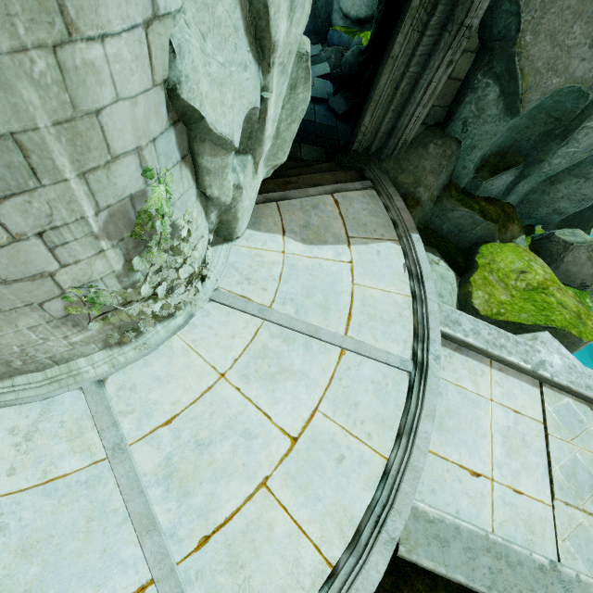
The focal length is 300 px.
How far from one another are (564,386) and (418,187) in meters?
5.20

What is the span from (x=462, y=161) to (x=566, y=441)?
620cm

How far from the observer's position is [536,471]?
4883mm

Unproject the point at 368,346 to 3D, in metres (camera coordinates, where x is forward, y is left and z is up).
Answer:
(5.22, -1.26, -0.87)

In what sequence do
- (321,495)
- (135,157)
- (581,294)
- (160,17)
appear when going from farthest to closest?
1. (581,294)
2. (321,495)
3. (135,157)
4. (160,17)

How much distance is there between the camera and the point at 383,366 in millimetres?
5125

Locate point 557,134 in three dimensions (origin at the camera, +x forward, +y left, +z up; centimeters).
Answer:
(657, -578, 359)

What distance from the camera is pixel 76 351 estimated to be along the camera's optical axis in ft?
12.5

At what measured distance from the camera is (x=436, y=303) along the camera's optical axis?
5855 mm

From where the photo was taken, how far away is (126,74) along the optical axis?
2047mm

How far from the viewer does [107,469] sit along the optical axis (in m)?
3.63

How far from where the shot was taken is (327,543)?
12.2 feet

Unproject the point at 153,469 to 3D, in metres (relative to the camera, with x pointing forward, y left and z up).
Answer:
(3.72, 1.80, -2.17)

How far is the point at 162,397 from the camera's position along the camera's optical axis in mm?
4145

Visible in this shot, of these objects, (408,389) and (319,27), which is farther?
(319,27)

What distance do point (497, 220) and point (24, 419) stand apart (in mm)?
10022

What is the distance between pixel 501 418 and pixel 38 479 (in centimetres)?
684

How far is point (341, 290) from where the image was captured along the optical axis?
5738 millimetres

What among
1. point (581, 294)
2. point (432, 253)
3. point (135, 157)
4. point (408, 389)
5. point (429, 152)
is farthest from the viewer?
point (581, 294)

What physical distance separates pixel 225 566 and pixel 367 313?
4.15 m

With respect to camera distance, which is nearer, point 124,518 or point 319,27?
point 124,518

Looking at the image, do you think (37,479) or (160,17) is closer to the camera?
(160,17)

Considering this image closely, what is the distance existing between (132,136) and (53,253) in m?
1.20
